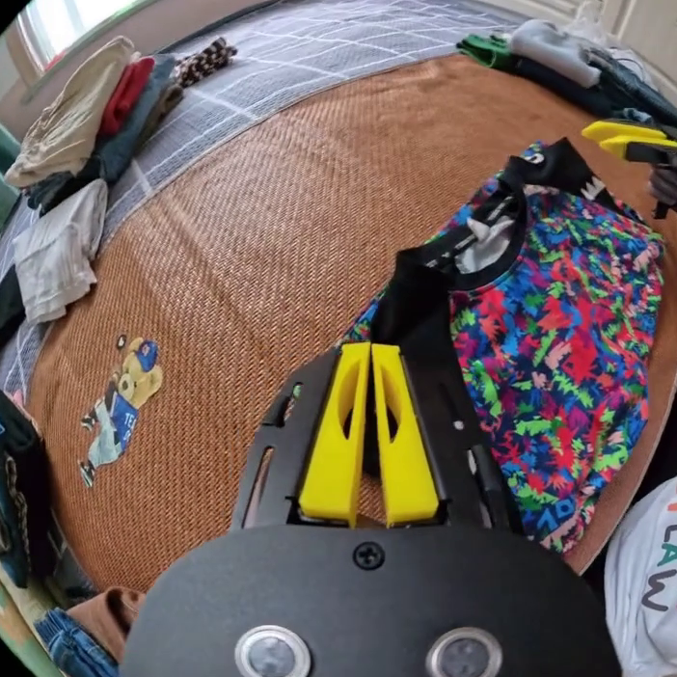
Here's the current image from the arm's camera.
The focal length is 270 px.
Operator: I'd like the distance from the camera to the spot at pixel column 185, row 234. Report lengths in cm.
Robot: about 41 centimetres
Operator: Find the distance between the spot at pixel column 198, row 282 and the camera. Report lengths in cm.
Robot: about 37 centimetres
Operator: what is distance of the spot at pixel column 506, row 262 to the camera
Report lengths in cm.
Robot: about 30 centimetres
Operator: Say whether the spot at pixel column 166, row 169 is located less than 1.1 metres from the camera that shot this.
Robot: yes
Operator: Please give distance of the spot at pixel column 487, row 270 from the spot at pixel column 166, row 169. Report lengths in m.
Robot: about 0.69 metres
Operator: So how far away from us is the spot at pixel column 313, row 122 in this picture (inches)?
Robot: about 18 inches
